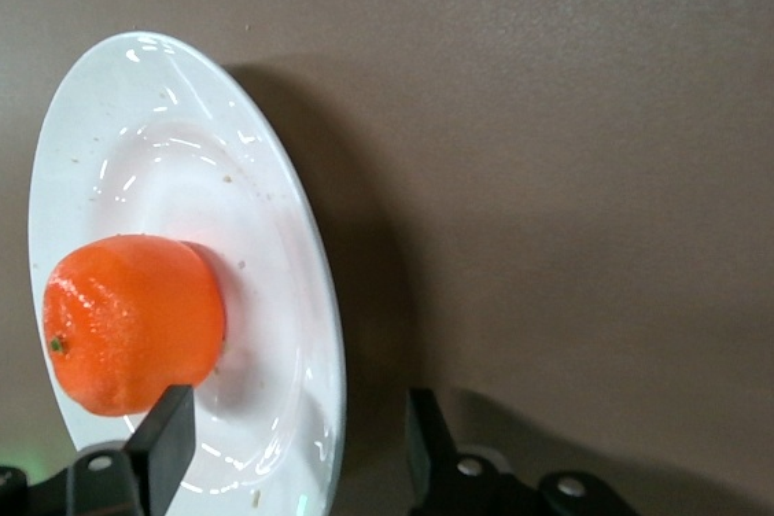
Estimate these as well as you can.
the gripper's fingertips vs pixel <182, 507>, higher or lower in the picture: higher
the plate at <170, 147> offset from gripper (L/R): left by 62 mm
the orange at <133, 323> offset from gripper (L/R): left by 63 mm
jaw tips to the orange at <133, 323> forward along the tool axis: 30 mm
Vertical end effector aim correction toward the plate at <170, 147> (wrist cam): up
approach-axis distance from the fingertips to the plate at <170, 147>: 79 mm
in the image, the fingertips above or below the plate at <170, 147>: below
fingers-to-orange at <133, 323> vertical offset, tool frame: up by 19 mm
